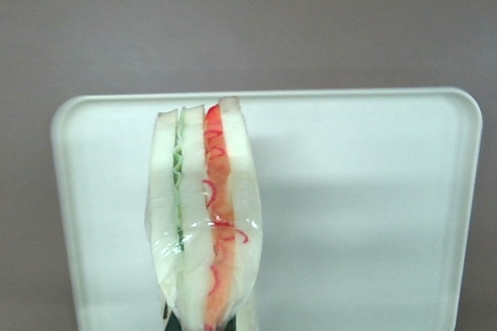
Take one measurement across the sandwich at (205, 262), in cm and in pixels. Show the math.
Actual size ≈ 4.0 cm
Endpoints: (155, 270), (261, 254)
Size in the image = √((261 − 155)² + (270 − 254)²) = 107 px
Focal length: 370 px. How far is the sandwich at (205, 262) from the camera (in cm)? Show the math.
Distance from the camera = focal length × actual size / size in the image = 370 × 4.0 / 107 = 13.8 cm
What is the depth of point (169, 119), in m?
0.18
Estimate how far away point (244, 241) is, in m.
0.14
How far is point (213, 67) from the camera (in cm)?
31.5
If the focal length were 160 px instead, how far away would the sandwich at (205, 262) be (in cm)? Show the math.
Distance from the camera = focal length × actual size / size in the image = 160 × 4.0 / 107 = 6.0 cm
